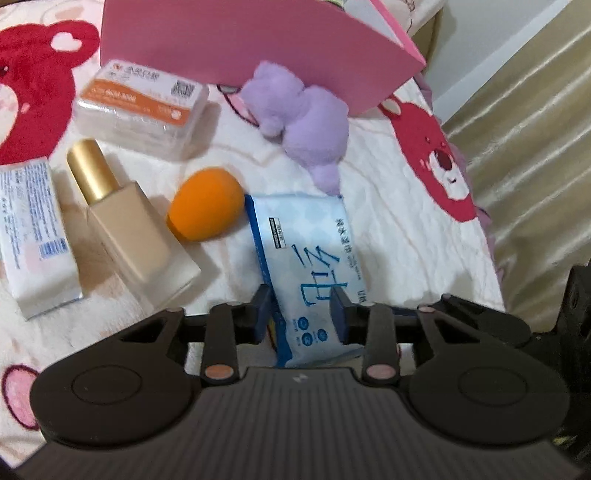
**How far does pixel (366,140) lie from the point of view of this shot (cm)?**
28.9 cm.

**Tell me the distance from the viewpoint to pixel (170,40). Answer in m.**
0.150 m.

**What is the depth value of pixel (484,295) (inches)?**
12.3 in.

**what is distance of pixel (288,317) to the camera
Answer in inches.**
6.0 in.

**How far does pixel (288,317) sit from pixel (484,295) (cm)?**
31.3 cm.

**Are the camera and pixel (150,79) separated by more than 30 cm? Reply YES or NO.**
NO.

